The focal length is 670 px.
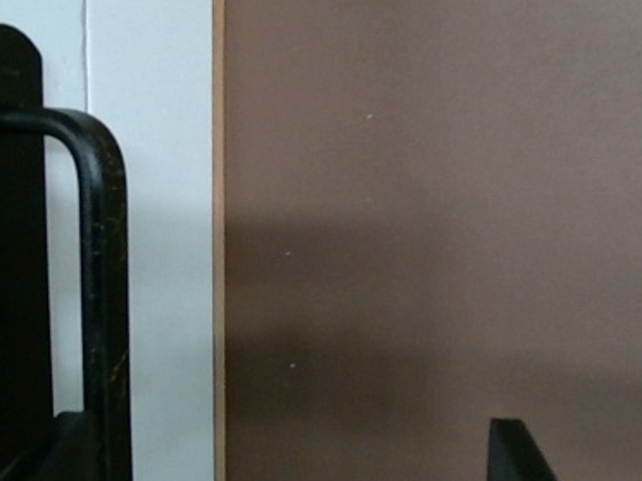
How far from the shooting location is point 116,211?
0.541 feet

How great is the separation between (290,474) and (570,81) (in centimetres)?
23.2

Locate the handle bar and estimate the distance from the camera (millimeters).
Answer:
[102,302], 166 millimeters

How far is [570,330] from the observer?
29.8cm

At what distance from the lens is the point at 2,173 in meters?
0.167

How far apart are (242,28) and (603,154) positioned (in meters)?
0.175

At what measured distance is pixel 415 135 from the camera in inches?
11.95

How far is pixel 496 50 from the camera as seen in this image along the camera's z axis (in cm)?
28.9

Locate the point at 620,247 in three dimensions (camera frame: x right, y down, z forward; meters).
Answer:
(0.130, 0.003, 0.288)

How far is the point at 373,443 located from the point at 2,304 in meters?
0.209

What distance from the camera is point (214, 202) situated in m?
0.323

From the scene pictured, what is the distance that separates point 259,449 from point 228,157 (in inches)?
5.85

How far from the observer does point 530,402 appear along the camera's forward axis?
1.009ft

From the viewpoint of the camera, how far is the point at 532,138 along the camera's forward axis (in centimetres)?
29.0

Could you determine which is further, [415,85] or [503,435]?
[415,85]

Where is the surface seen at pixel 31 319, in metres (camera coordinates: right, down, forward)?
(-0.077, 0.021, 0.181)

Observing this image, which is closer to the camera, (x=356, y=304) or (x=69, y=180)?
(x=69, y=180)

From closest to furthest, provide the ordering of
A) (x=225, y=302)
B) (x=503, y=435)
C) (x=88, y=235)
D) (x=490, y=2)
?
(x=503, y=435)
(x=88, y=235)
(x=490, y=2)
(x=225, y=302)
